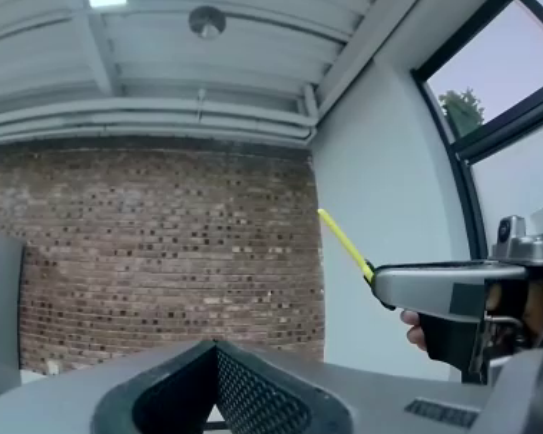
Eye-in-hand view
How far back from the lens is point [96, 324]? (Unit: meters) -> 1.101
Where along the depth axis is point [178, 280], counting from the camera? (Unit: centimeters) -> 143.5
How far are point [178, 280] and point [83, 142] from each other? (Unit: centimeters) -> 149.5
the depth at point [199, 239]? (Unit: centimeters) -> 157.9
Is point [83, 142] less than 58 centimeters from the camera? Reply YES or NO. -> NO
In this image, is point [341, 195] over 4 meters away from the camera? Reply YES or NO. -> NO
